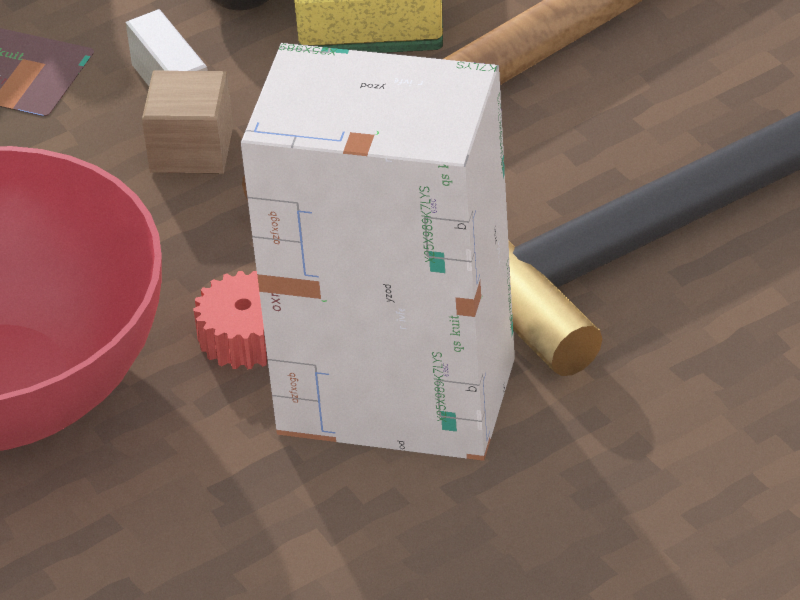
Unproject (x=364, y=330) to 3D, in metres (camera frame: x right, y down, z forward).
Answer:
(-0.015, 0.013, 1.414)

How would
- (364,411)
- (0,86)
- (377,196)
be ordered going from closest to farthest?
(377,196), (364,411), (0,86)

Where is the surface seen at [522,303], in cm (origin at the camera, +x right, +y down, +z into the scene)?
(5.4, 0.2, 148.8)

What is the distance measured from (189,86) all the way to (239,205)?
0.062 meters

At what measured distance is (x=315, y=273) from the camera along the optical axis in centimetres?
139.8

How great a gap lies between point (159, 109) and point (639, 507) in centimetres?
31.7

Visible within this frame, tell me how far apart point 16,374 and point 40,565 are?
11.3 cm

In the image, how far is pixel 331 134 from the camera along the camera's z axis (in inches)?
53.36

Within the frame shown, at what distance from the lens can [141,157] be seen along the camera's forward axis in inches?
63.47

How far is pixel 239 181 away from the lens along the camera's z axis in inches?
62.80

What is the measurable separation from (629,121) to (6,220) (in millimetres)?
301

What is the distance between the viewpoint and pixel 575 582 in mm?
1399

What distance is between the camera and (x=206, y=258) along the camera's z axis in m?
1.558

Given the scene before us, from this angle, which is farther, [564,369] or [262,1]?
[262,1]

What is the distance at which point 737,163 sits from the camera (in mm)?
1547

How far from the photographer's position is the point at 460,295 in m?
1.387

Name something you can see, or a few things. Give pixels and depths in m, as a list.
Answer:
- block [187, 122]: 1.578 m
- gear [232, 321]: 1.498 m

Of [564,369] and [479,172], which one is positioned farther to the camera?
[564,369]
